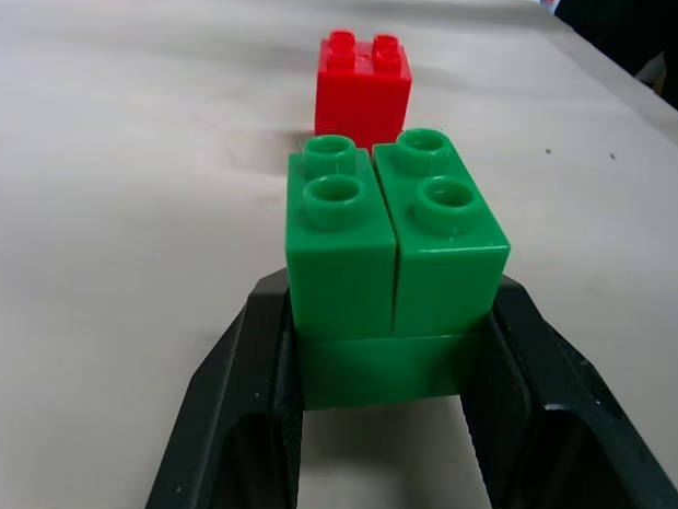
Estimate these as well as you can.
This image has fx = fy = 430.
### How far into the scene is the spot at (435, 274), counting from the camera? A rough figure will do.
67 mm.

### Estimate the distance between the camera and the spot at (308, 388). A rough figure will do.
81 mm.

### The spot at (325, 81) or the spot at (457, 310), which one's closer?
The spot at (457, 310).

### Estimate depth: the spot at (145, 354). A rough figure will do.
108 mm.

